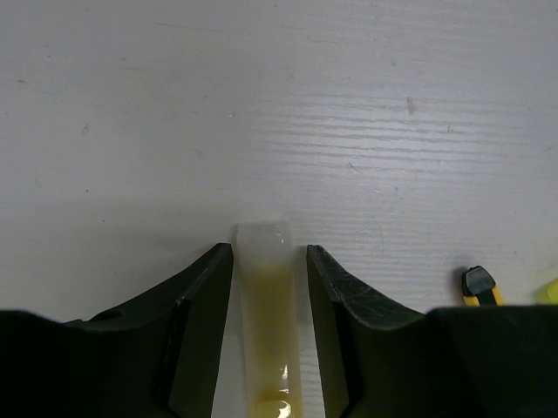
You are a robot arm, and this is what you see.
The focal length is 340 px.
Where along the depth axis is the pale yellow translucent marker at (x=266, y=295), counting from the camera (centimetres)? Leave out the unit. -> 14.4
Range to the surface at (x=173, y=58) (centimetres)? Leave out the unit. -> 14.7
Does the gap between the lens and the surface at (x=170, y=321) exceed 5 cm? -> Yes
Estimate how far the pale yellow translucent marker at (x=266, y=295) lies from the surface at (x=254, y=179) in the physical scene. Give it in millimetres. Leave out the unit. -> 50
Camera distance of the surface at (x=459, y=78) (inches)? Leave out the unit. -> 5.9
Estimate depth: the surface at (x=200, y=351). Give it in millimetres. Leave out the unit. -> 93
